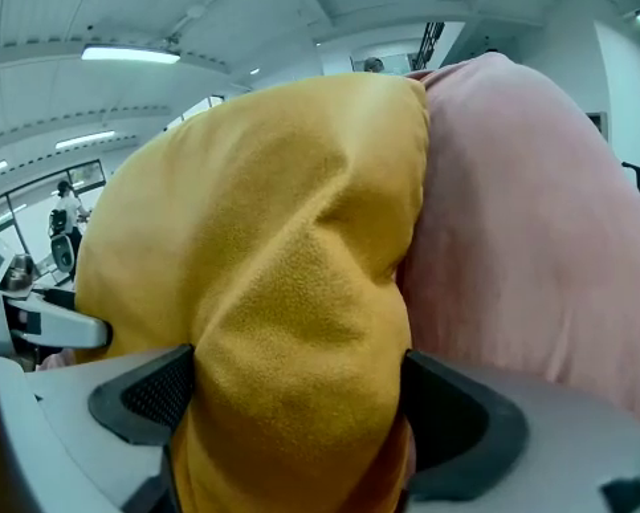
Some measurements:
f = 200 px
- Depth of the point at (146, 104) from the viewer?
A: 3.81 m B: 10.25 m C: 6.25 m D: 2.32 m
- D
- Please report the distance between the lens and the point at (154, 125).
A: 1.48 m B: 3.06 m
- B
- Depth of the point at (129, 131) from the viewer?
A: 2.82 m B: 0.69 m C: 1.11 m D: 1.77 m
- A
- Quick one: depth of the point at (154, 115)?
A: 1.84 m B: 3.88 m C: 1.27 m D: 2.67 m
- D
